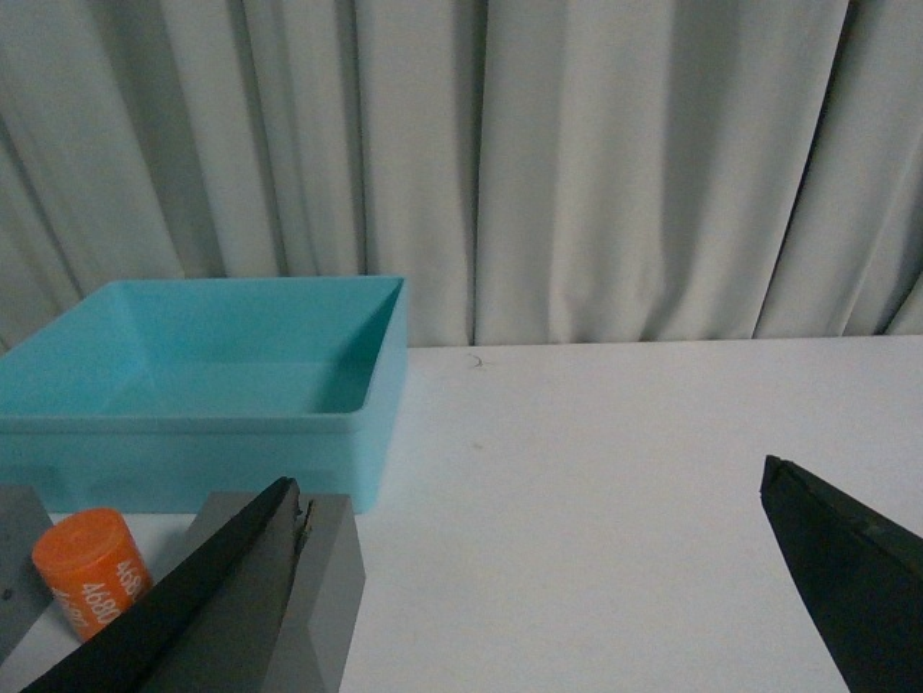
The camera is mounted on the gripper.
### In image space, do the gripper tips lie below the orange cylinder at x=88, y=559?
No.

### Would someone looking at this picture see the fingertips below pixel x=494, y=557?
No.

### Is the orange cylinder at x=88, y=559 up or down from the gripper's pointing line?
Shift down.

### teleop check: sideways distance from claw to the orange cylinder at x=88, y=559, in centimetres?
21.8 centimetres left, roughly.

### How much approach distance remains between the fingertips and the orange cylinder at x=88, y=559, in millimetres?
Something like 142 millimetres.

